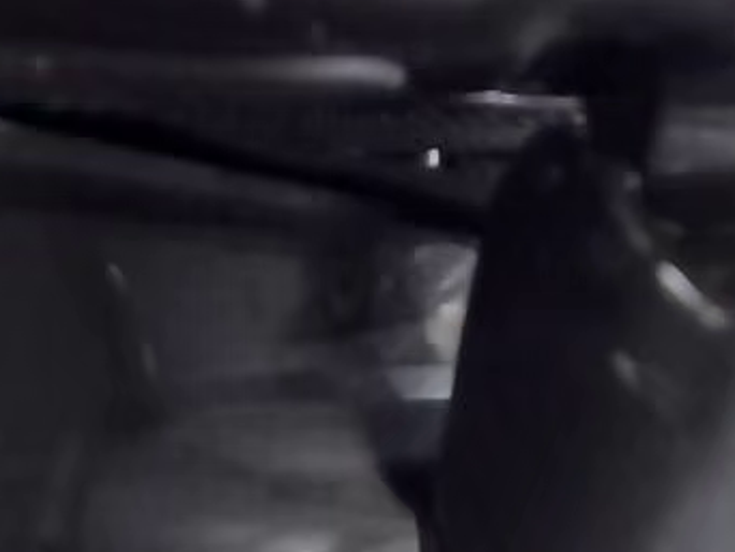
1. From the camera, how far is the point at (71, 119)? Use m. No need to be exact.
Approx. 0.08 metres
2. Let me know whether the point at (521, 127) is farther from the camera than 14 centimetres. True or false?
False
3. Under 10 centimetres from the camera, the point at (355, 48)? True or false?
True
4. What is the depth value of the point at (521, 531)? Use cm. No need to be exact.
Approx. 7 centimetres
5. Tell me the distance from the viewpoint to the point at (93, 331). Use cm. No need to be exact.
Approx. 10 centimetres
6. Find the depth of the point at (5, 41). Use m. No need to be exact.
Approx. 0.05 metres
